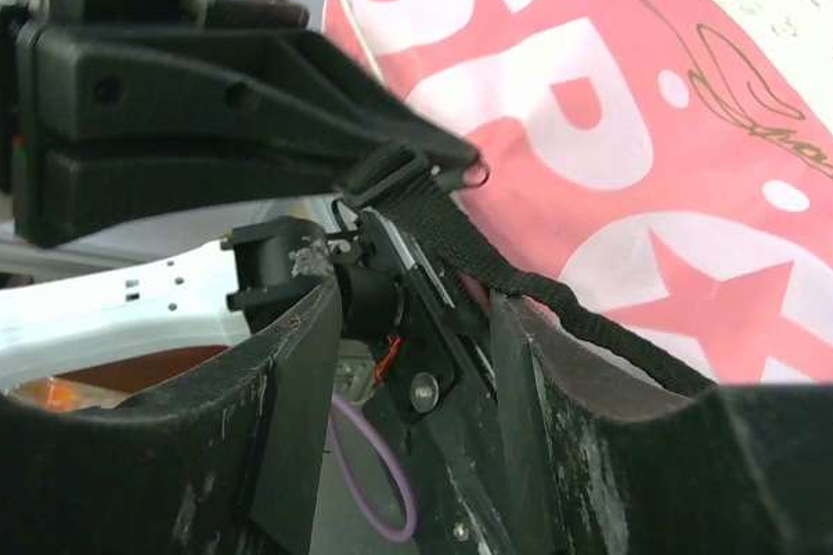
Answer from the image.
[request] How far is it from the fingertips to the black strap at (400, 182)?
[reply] The fingertips are 34 mm from the black strap at (400, 182).
